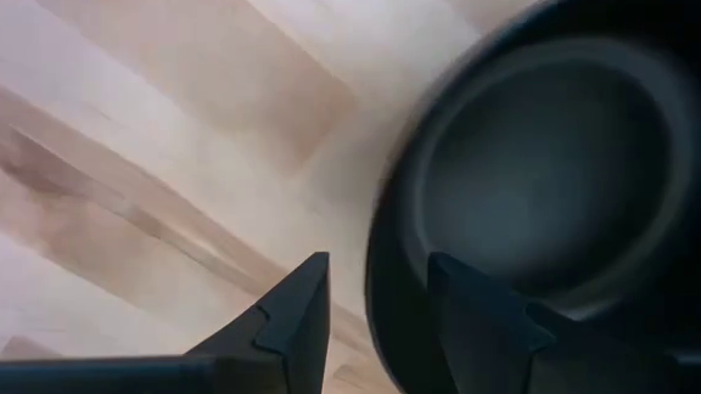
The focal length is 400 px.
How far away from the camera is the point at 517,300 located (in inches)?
2.99

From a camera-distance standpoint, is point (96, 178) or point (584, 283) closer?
point (96, 178)

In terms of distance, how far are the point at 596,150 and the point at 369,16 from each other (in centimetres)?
10.6

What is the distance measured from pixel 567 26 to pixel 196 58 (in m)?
0.13

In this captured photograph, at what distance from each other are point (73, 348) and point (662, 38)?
274 mm

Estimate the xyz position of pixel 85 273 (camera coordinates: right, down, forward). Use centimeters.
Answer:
(-11.3, 3.2, 16.8)

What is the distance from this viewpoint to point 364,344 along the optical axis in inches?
7.49

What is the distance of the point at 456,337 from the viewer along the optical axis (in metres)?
0.09

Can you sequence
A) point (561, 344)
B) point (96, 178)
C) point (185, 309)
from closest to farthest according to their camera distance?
1. point (561, 344)
2. point (96, 178)
3. point (185, 309)

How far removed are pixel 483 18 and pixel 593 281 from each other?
12.6cm

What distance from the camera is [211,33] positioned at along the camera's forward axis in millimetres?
136

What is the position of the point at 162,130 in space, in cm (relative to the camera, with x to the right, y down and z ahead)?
(-7.0, -2.5, 14.7)

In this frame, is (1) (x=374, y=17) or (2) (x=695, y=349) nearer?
(1) (x=374, y=17)

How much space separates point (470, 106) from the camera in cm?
15.1

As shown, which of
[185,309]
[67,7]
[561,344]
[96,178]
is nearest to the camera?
[561,344]

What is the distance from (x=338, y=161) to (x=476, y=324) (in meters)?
0.09

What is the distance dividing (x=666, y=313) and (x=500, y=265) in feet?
0.24

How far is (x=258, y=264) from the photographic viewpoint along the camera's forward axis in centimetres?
17.0

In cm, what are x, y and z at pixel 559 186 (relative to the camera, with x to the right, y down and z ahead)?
(8.7, -0.4, 16.5)

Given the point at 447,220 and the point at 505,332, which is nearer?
the point at 505,332

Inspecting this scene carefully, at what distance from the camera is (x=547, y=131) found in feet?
0.51

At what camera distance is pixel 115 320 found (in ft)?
0.58

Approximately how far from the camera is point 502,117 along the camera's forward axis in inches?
6.03
